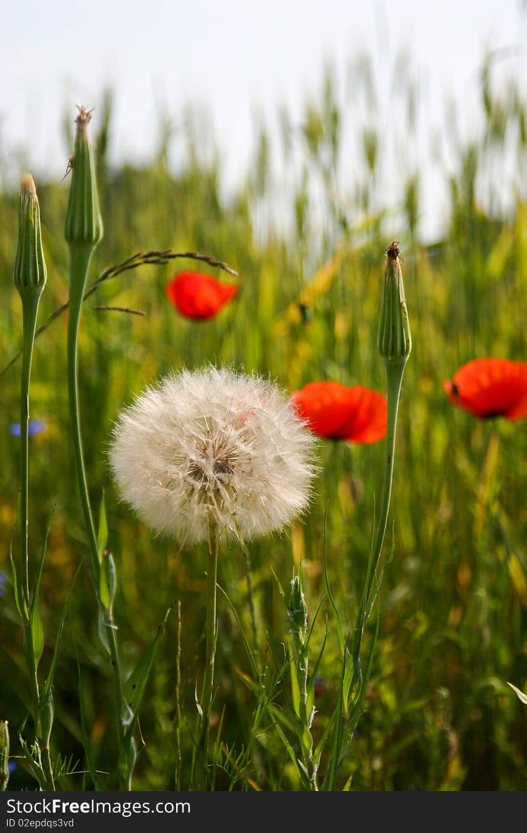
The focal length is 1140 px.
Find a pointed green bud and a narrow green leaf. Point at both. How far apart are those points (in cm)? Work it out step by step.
Pointed green bud: at (82, 190), depth ≈ 44.5 cm
Narrow green leaf: at (330, 596), depth ≈ 46.9 cm
Difference across the image ≈ 19.0 cm
Depth difference = 46.9 - 44.5 = 2.4 cm
Distance = sqrt(difference across the image^2 + depth difference^2) = sqrt(19.0^2 + 2.4^2) = 19.2 cm
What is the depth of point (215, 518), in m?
0.518
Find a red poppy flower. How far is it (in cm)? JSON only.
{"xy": [342, 412], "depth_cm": 72.6}
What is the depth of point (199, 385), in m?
0.570
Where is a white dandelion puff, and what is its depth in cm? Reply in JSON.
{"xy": [213, 456], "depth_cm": 54.1}
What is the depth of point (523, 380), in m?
0.828
